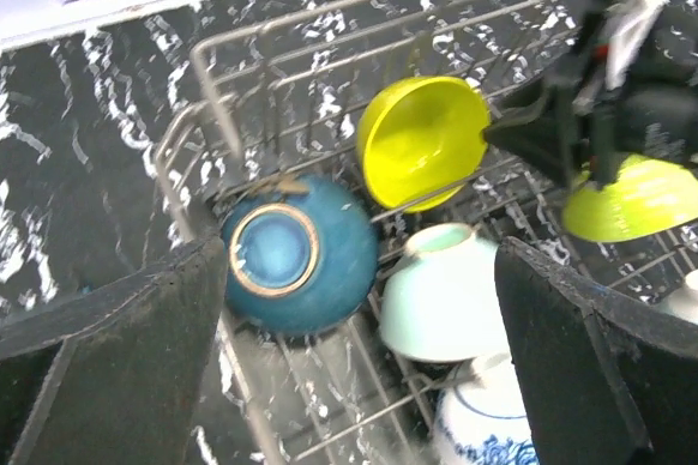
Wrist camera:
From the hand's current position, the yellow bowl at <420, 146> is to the right.
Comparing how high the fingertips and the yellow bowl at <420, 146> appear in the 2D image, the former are lower.
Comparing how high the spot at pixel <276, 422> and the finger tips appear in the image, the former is lower.
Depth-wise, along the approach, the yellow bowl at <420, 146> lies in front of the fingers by 22.8 cm.
